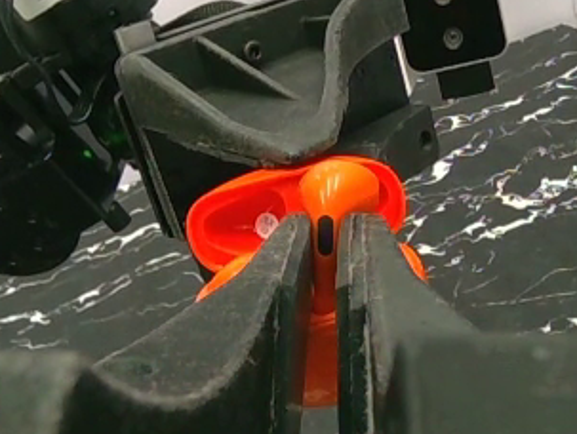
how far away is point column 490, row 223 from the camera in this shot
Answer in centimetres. Roughly 52.0 centimetres.
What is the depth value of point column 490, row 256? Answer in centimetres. Roughly 49.0 centimetres.
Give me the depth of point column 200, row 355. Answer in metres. Roughly 0.080 metres.
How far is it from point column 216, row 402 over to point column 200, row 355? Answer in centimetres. Roughly 2.3 centimetres.
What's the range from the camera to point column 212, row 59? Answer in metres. Roughly 0.217 metres.
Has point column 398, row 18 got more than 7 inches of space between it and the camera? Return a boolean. True
